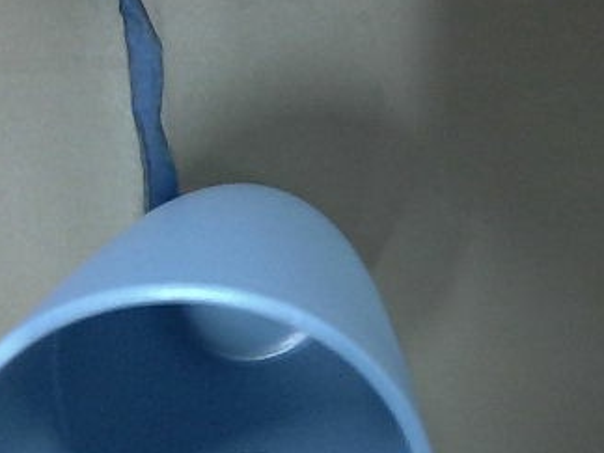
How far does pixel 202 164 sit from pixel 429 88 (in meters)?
0.062

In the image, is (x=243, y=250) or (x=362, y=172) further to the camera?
(x=362, y=172)

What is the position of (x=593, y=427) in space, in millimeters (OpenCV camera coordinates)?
(85, 58, 247)

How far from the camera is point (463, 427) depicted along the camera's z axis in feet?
0.816

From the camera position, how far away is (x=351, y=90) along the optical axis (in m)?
0.220

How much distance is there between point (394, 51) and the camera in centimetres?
21.7

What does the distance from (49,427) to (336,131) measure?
9.8cm

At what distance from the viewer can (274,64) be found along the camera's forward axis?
0.717 feet

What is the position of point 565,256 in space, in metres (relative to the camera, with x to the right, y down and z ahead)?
(0.072, 0.008, 0.232)

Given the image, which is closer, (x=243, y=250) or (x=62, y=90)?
(x=243, y=250)

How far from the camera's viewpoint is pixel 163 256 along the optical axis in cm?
15.1

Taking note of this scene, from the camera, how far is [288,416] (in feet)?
0.711

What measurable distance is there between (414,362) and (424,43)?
0.291 ft

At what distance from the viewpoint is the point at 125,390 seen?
20.9 cm

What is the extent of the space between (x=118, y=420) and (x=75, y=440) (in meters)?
0.016

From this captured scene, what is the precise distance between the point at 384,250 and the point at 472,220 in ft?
0.082

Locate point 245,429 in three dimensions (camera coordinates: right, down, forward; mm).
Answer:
(-14, 50, 216)

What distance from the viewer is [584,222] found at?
229mm

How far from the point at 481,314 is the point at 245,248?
0.340 ft

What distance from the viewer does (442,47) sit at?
216mm
